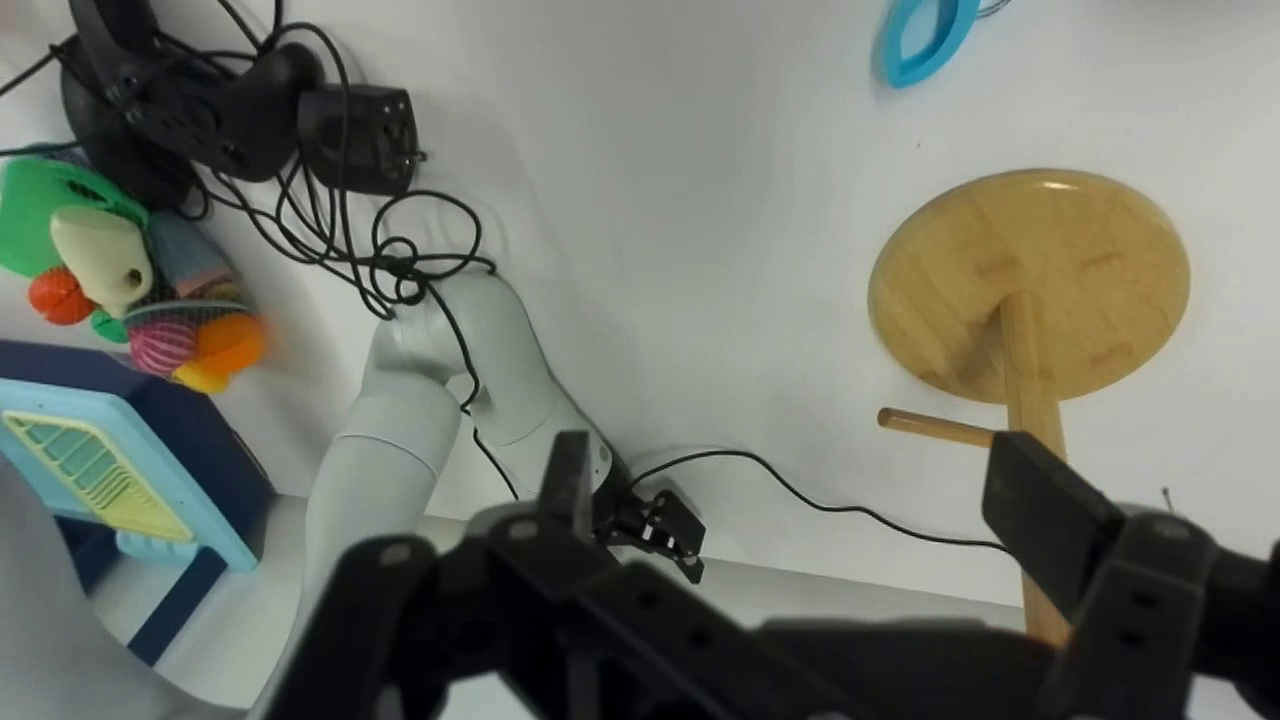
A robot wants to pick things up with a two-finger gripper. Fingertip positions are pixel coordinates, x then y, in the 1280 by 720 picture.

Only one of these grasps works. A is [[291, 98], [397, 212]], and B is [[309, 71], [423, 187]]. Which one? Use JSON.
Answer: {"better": "B", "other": "slips"}

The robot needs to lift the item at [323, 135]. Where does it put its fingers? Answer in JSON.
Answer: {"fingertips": [[307, 74], [423, 185]]}

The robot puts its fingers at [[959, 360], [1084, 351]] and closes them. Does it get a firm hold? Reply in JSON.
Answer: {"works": false, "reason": "misses"}

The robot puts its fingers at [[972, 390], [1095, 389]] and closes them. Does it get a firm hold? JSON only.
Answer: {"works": true}

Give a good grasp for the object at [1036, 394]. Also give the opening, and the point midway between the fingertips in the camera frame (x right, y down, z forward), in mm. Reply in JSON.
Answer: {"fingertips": [[970, 396], [1093, 372]], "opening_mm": 58, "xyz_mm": [196, 12, 373]}

